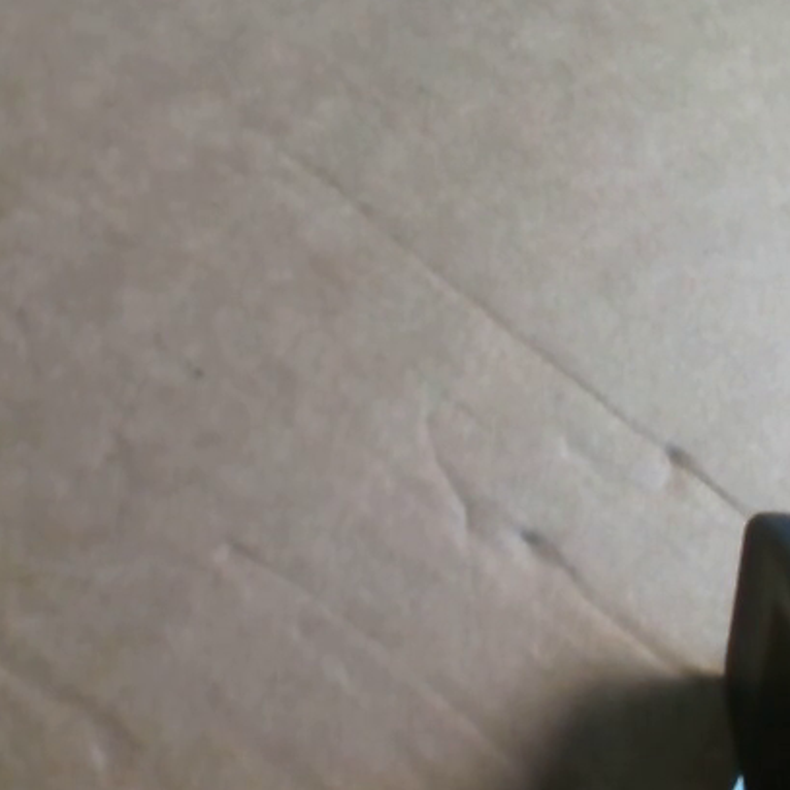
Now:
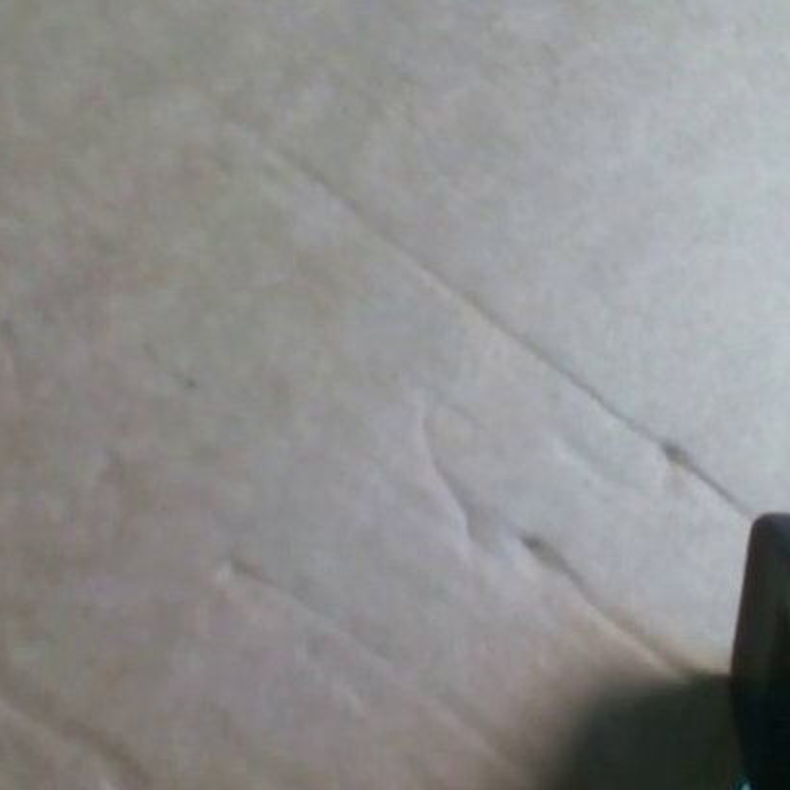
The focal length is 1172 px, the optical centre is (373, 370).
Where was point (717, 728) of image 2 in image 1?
moved
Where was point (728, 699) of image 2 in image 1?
on the gripper
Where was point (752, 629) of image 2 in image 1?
on the gripper
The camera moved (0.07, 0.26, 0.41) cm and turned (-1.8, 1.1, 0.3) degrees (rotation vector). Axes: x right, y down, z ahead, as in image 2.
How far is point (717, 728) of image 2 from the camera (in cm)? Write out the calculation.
Same point in image 1: it moved, so can't triangulate
Estimated depth ≈ 11.9 cm
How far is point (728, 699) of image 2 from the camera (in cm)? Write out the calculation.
Same point in image 1: it moves with the camera, so can't triangulate
Estimated depth ≈ 11.8 cm
